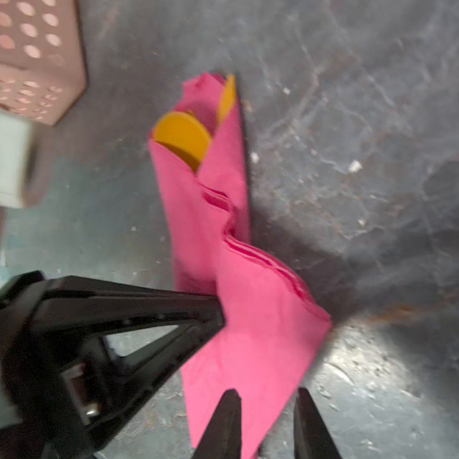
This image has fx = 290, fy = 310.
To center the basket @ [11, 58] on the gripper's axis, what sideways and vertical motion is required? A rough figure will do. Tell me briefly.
It's 181 mm left and 107 mm up.
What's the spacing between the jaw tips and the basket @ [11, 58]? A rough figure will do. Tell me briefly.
About 277 mm from the basket @ [11, 58].
